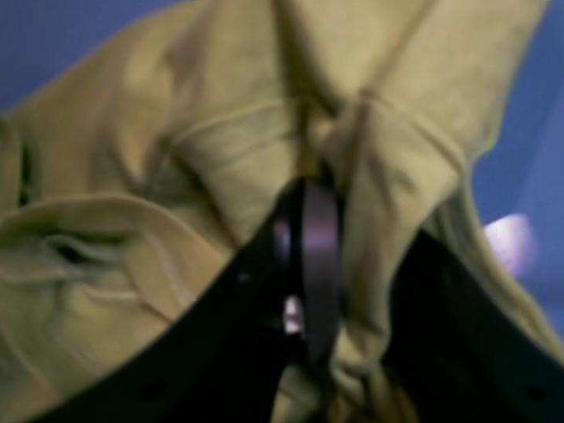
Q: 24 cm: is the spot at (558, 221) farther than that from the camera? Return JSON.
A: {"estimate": false}
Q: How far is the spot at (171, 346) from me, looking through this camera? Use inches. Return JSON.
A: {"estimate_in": 2.7}
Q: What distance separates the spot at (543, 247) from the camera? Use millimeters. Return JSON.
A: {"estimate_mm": 125}
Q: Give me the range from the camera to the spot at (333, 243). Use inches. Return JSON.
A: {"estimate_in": 3.5}
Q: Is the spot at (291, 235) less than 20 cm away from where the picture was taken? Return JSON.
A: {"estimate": true}
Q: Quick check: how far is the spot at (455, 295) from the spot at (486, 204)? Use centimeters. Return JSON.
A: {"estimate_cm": 7.3}
